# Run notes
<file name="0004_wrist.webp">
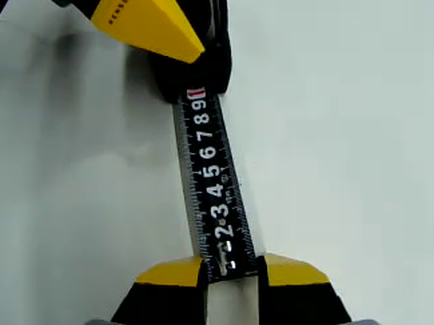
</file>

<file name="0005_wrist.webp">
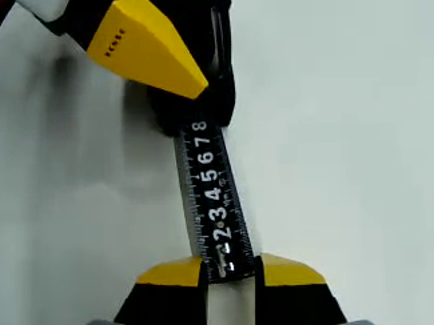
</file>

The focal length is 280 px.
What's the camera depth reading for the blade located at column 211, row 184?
12.9 centimetres
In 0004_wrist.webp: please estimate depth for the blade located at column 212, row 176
13.0 centimetres
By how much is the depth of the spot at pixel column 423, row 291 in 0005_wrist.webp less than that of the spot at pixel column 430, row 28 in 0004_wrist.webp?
7.5 centimetres
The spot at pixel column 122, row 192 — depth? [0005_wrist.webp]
14.8 centimetres
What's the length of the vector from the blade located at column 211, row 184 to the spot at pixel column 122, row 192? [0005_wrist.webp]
5.3 centimetres
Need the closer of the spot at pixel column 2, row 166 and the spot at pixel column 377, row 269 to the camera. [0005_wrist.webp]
the spot at pixel column 377, row 269
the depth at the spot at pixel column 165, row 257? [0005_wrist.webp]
13.3 centimetres
